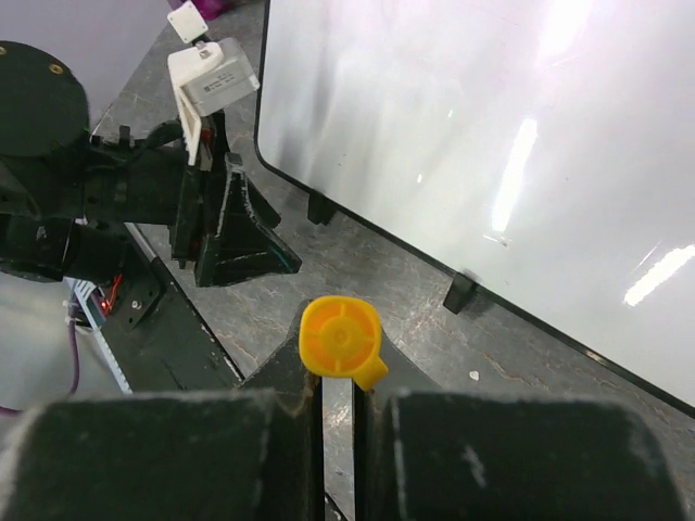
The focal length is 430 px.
<question>Of the surface at (x=589, y=152) and the surface at (x=341, y=456), which is a longer way from the camera?</question>
<answer>the surface at (x=341, y=456)</answer>
<question>Which is at a greater distance from the camera, the surface at (x=381, y=156) or the surface at (x=616, y=353)?</question>
<answer>the surface at (x=381, y=156)</answer>
<question>What's the spatial distance between the surface at (x=616, y=353) and the surface at (x=381, y=156)? Use m.</question>
<answer>about 0.201 metres</answer>
